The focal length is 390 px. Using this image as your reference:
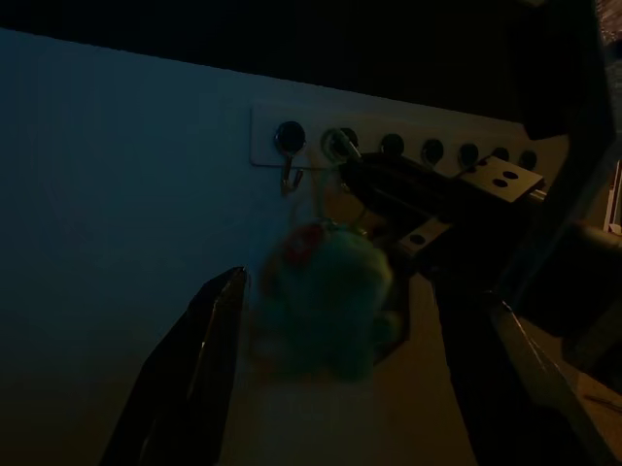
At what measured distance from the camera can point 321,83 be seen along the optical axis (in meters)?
0.26

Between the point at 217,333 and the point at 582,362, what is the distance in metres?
0.14

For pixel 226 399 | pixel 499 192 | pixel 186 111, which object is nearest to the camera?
pixel 226 399

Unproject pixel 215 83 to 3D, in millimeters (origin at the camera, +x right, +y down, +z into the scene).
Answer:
(-56, -87, 221)

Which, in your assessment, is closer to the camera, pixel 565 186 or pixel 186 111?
pixel 565 186

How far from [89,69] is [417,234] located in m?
0.17

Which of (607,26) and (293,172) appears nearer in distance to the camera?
(607,26)

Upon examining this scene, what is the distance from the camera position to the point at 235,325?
0.318 ft

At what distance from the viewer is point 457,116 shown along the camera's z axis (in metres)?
0.33

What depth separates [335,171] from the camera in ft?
0.88

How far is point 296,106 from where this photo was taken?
25.0 centimetres

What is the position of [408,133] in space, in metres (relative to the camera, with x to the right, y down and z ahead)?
(0.075, -0.079, 0.302)

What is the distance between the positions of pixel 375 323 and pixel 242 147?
5.03 inches

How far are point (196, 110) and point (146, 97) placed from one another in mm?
27

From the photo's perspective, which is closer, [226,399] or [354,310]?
[226,399]

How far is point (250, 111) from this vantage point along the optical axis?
0.766 feet

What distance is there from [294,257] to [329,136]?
0.315ft

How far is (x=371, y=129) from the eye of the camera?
0.929 ft

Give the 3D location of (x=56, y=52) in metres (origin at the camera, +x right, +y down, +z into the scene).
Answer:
(-0.121, -0.086, 0.181)

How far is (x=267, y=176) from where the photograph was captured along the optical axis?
0.24 meters

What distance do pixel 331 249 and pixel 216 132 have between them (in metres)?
0.10

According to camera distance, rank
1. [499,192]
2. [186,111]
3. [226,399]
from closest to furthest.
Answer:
[226,399], [499,192], [186,111]

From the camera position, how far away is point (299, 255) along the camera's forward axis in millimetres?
214
